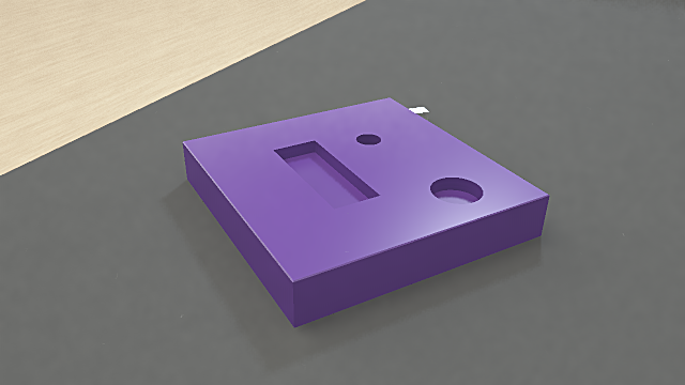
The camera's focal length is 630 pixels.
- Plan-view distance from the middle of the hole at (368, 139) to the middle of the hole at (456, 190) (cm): 7.0 centimetres
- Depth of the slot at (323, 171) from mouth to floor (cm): 0.7 centimetres
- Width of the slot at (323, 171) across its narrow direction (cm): 2.6 centimetres
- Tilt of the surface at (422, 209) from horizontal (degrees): 0 deg
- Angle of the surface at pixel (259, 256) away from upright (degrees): 0 deg
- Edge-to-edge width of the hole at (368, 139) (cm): 1.4 centimetres
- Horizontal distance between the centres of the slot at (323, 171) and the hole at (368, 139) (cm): 4.6 centimetres
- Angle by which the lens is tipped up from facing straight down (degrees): 59 deg
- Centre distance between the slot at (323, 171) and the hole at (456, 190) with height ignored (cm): 6.9 centimetres
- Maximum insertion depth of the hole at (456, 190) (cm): 0.8 centimetres
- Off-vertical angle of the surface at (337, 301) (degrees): 0 deg
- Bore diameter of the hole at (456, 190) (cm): 2.6 centimetres
